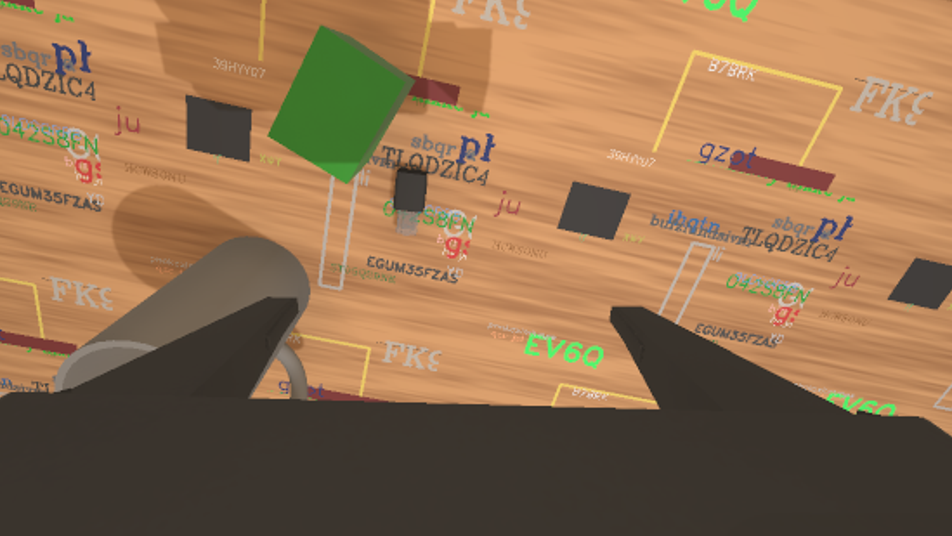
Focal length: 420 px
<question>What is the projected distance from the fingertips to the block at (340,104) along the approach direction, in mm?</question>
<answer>I'd say 80mm.</answer>
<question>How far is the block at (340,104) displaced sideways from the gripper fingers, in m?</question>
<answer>Roughly 0.048m left for the block at (340,104).</answer>
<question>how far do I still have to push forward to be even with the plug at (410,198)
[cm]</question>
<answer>12.2cm.</answer>
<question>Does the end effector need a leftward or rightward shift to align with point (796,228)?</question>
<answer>That's right.</answer>
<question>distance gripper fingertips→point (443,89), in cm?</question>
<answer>Around 14.4cm to point (443,89).</answer>
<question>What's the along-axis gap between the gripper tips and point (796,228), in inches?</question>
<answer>Roughly 5.3in.</answer>
